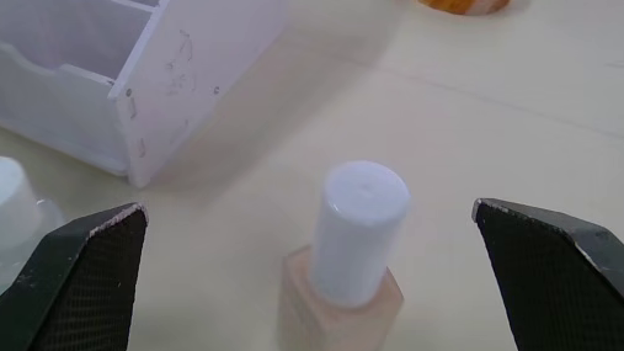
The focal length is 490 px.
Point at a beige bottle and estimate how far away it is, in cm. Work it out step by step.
Location: (340, 299)
Edges: (283, 272), (396, 284)
Size in the image = √((396 - 283)² + (284 - 272)²) = 114 px
Actual size ≈ 3.8 cm
Distance from the camera = focal length × actual size / size in the image = 490 × 3.8 / 114 = 16.3 cm
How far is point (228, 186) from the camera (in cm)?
27.7
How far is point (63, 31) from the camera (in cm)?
30.2
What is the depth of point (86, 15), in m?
0.283
